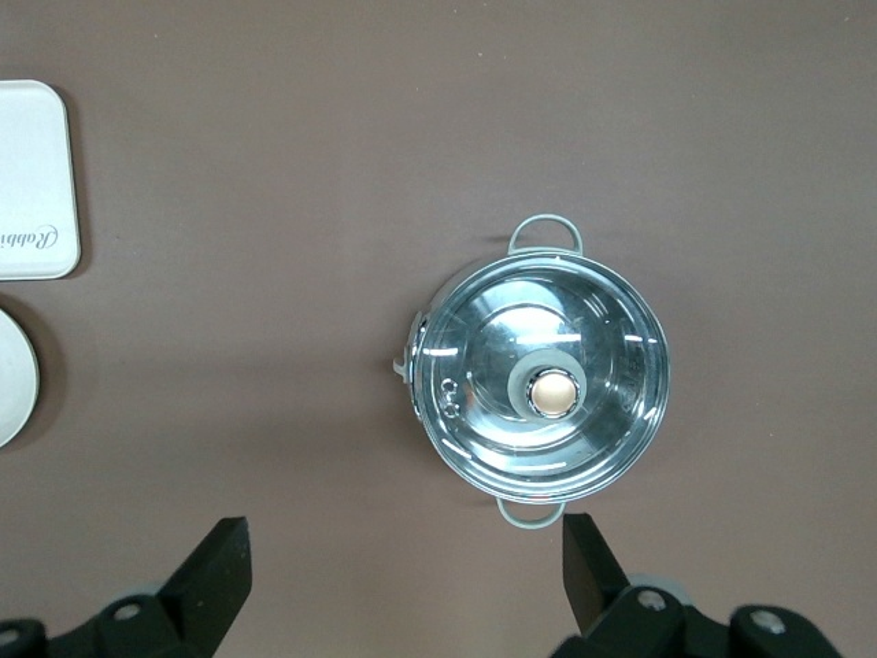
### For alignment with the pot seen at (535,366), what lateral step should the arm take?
That's 9.4 centimetres to the right.

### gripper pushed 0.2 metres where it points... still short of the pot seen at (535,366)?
yes

